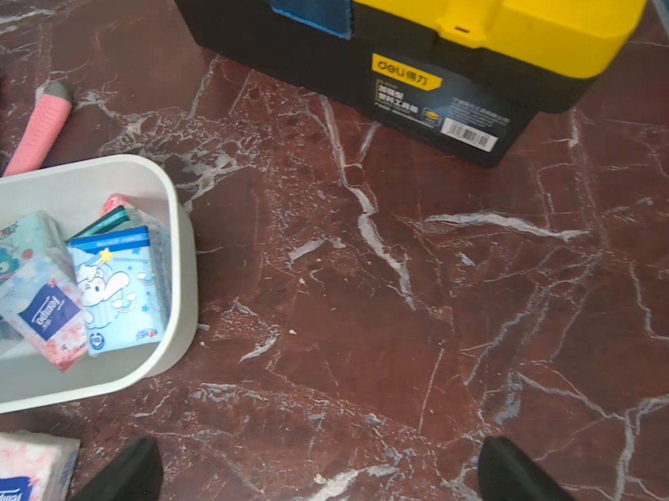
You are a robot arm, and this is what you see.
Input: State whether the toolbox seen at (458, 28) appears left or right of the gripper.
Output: Right
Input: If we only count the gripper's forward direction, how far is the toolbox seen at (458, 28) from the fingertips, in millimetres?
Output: 176 mm
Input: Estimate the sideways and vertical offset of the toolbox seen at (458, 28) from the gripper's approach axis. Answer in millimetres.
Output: Right by 78 mm / up by 98 mm
